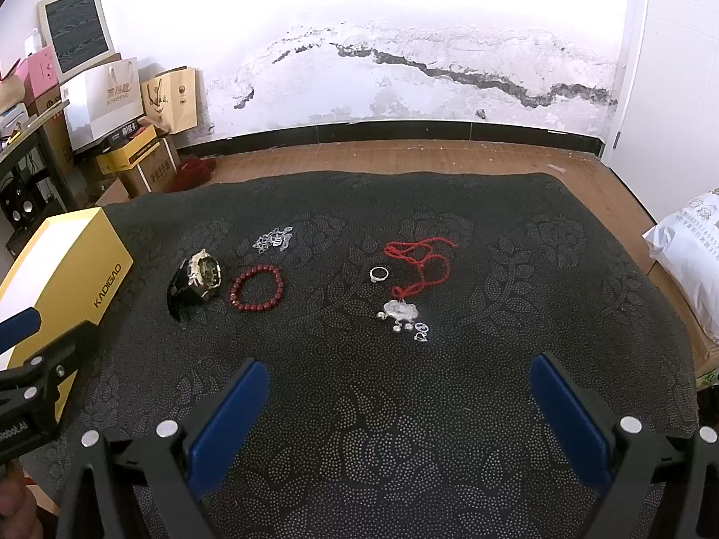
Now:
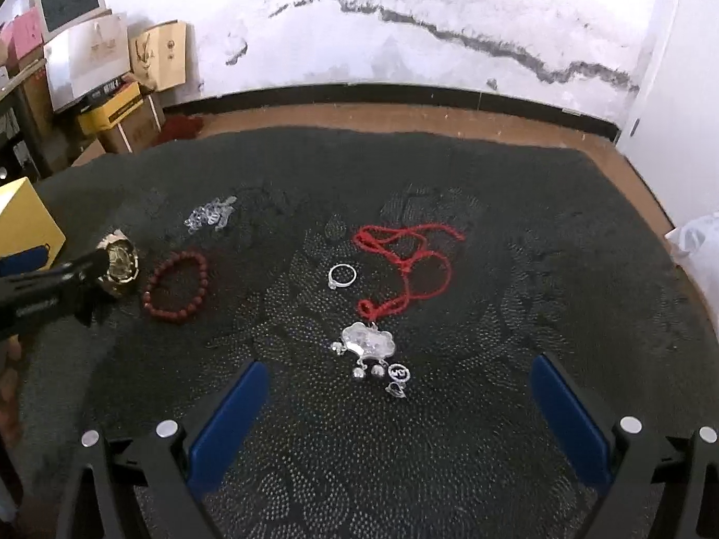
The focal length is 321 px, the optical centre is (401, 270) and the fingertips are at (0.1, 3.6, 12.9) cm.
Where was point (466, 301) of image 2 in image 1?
[461, 285]
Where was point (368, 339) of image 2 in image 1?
[401, 308]
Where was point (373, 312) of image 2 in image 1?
[402, 293]
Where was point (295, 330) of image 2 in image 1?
[352, 309]
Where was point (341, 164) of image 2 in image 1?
[367, 200]
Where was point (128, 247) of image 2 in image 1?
[213, 262]
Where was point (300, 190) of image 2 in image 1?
[339, 220]
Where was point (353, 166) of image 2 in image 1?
[375, 201]
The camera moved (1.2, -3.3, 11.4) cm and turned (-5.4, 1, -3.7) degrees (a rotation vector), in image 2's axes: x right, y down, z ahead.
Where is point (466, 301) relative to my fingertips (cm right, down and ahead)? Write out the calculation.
Same point in image 1: (461, 285)
Lens distortion: small
Without the rotation = (461, 285) rotated by (5.4, -1, 3.7) degrees = (455, 258)
Parallax in y = 258 - 301 = -43 px
Pixels from centre = 258 - 270 = -12 px
Depth = (focal length × move down - pixels from centre × move ahead) / parallax = (321 × (-3.3) - (-12) × 11.4) / (-43) = (-1059.3 - (-136.8)) / (-43) = -922.5 / (-43) = 21.5 cm
Right of the camera = (x - centre x) × depth / focal length = (466 - 401) × 21.5 / 321 = 4.4 cm
Down from the camera = (y - centre y) × depth / focal length = (301 - 270) × 21.5 / 321 = 2.1 cm
From the fingertips = (right, down, depth) - fingertips = (4.4, 2.1, 21.5) - (0.1, 3.6, 12.9) = (4.3, -1.5, 8.6) cm
If I closed now, would that point be between the fingertips? no
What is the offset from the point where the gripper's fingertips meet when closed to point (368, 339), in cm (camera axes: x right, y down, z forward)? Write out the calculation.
Same point in image 1: (401, 308)
Lens distortion: small
Without the rotation = (401, 308) rotated by (5.4, -1, 3.7) degrees = (394, 277)
Parallax in y = 277 - 339 = -62 px
Pixels from centre = 277 - 270 = 7 px
Depth = (focal length × move down - pixels from centre × move ahead) / parallax = (321 × (-3.3) - 7 × 11.4) / (-62) = (-1059.3 - 79.8) / (-62) = -1139.1 / (-62) = 18.4 cm
Right of the camera = (x - centre x) × depth / focal length = (368 - 401) × 18.4 / 321 = -1.9 cm
Down from the camera = (y - centre y) × depth / focal length = (339 - 270) × 18.4 / 321 = 4.0 cm
From the fingertips = (right, down, depth) - fingertips = (-1.9, 4.0, 18.4) - (0.1, 3.6, 12.9) = (-2.0, 0.4, 5.5) cm
If I closed now, would that point be between the fingertips? no
